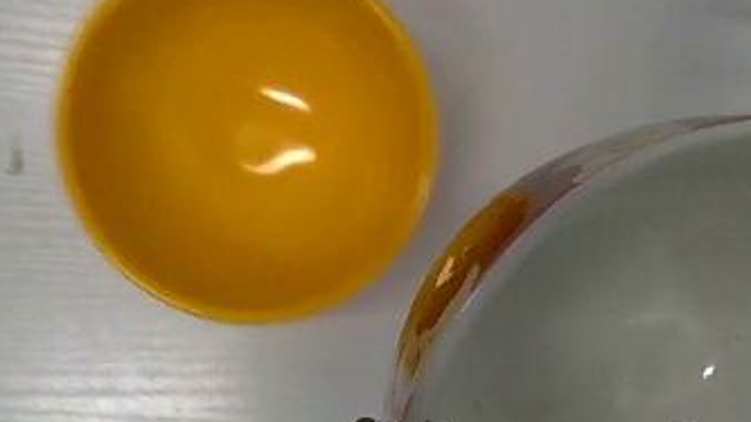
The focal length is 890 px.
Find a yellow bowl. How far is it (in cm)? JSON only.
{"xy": [249, 113], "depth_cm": 28.8}
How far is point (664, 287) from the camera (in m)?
0.192
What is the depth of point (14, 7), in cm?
30.5
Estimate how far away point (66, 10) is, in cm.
30.7
